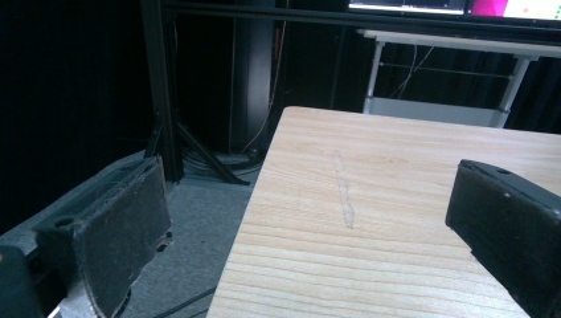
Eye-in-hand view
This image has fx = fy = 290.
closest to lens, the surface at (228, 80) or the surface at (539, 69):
surface at (228, 80)
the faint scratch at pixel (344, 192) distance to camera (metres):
0.27
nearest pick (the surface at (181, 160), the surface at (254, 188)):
surface at (254, 188)
